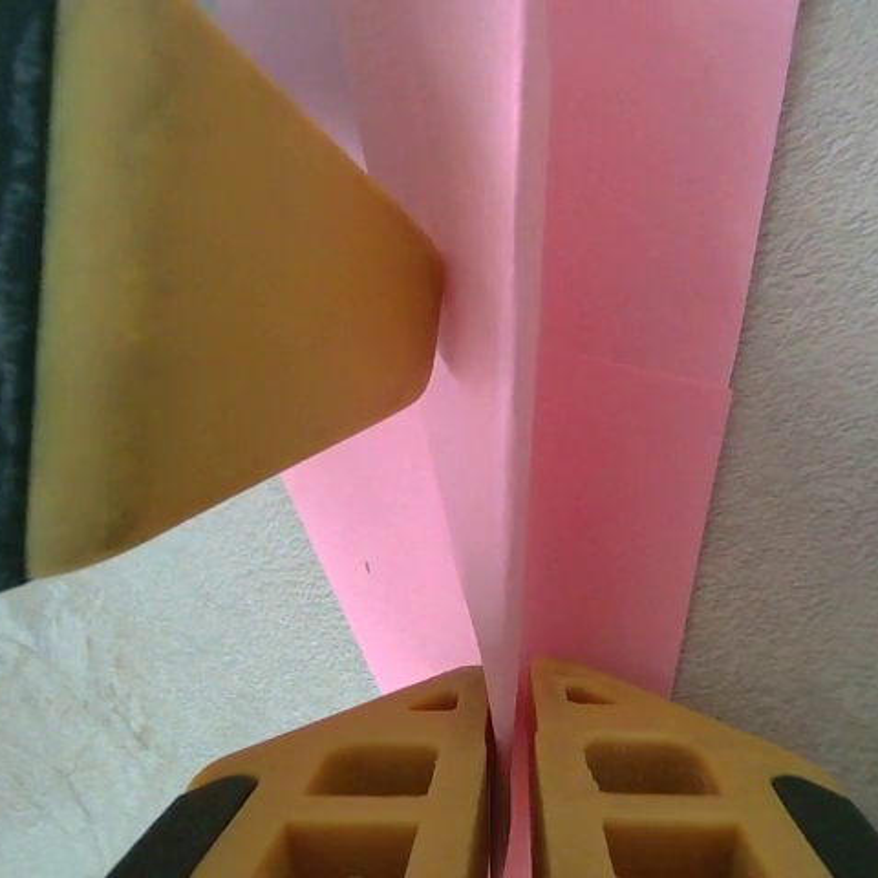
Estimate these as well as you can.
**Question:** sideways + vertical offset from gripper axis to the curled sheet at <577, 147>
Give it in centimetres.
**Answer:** Right: 0.7 centimetres, up: 6.5 centimetres.

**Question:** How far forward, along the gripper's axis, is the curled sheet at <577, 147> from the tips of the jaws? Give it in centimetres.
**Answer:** 2.1 centimetres.

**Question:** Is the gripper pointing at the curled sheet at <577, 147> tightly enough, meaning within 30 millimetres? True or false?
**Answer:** False.

